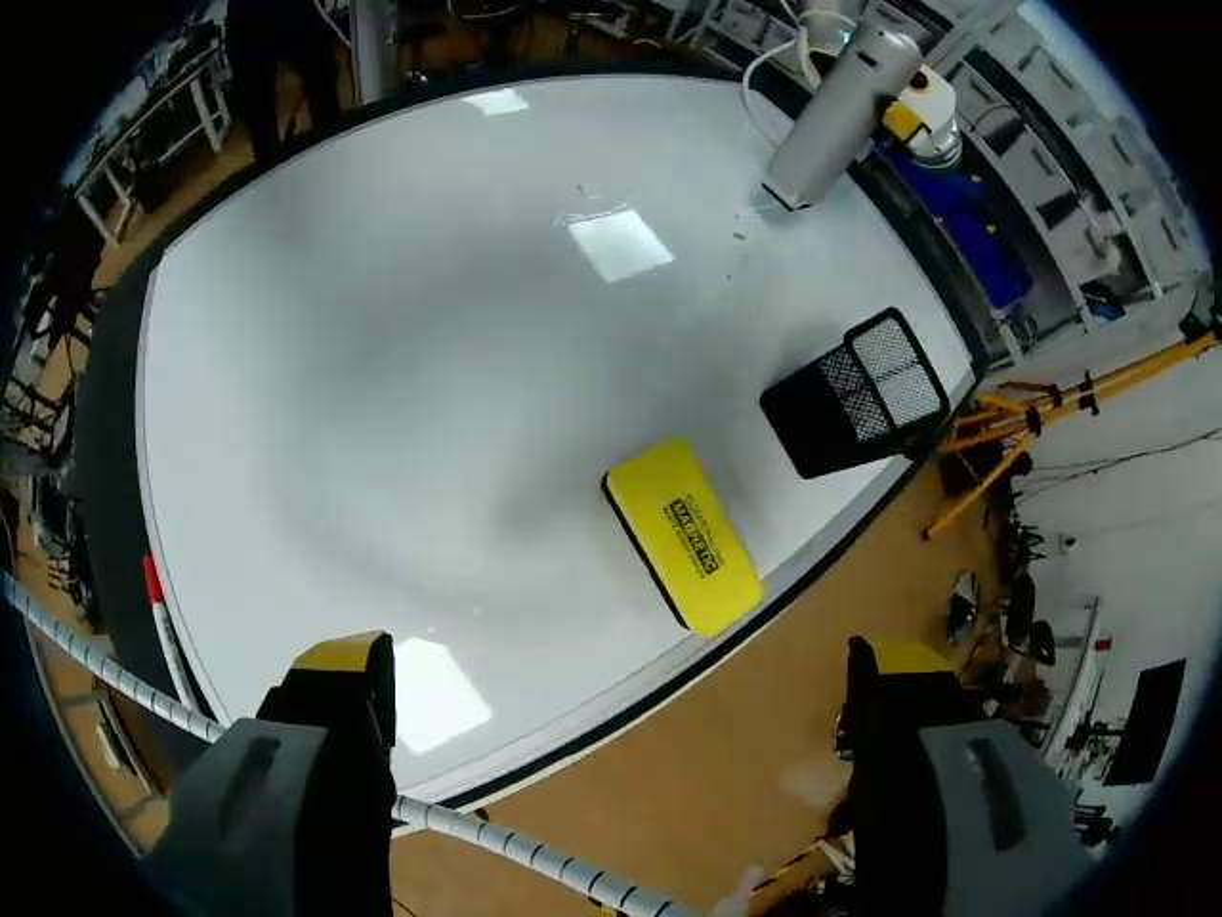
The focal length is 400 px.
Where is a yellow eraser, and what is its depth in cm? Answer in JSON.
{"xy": [659, 491], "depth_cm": 21.6}
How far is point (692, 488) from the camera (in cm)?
22.0
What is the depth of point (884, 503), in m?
0.294
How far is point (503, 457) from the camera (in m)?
0.224
